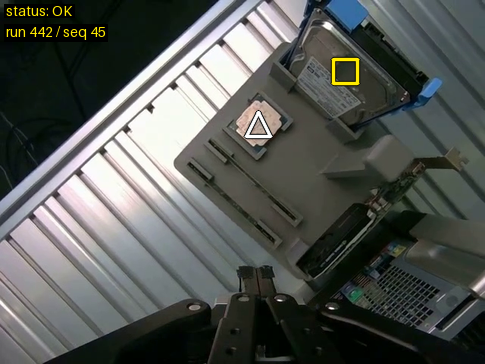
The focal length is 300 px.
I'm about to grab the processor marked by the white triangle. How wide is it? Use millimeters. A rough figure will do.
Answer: 49
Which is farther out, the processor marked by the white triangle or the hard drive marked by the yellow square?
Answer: processor
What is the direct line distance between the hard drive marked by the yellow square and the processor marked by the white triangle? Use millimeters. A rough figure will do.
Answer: 123
